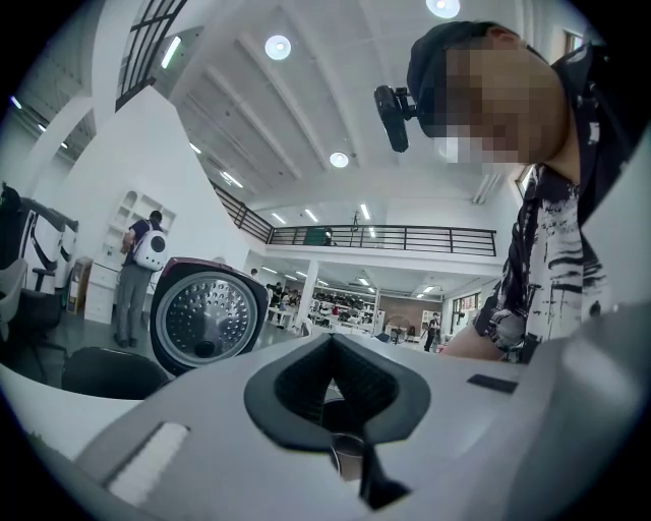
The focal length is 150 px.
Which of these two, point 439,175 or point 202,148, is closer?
point 439,175

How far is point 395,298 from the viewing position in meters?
7.746

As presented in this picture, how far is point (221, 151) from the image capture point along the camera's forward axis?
5.231 metres

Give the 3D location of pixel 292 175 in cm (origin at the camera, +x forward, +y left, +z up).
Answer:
(657.0, 161.7, 388.9)

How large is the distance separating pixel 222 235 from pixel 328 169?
5.065m

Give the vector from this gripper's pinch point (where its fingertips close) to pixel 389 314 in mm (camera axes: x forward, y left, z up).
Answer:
(7547, -3310, -2964)

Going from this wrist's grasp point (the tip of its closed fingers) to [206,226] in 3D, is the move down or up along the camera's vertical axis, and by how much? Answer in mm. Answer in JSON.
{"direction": "up", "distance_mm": 722}

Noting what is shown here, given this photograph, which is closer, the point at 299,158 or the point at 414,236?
the point at 414,236

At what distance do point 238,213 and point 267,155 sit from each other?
9.388 feet

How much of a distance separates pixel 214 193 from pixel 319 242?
3.559 m

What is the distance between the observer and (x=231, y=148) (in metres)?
5.121

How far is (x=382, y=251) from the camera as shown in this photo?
410.2 centimetres

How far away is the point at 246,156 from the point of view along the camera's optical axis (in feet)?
17.796

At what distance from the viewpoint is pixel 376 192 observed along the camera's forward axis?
5.067 m

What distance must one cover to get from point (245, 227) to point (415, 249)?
571.7cm

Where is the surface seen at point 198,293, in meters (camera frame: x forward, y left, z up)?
(0.257, 0.262, -0.071)

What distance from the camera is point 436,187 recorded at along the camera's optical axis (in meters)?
4.206

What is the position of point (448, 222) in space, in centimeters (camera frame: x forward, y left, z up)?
(382.4, -359.0, 108.6)

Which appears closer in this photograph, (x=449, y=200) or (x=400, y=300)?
(x=449, y=200)

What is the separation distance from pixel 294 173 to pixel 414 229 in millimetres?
5491

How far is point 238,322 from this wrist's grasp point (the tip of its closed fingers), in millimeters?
337

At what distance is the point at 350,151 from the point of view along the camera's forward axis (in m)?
5.016

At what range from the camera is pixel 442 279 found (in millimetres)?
4859

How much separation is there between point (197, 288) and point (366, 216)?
6.601 meters

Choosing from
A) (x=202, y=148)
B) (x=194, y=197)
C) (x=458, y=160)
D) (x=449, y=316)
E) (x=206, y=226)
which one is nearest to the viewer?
(x=194, y=197)

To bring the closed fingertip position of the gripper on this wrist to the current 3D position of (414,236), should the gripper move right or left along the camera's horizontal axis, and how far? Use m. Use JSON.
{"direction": "right", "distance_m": 2.521}

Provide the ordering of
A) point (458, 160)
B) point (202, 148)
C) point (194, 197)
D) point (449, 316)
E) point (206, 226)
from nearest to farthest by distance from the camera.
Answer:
point (194, 197) → point (206, 226) → point (458, 160) → point (202, 148) → point (449, 316)
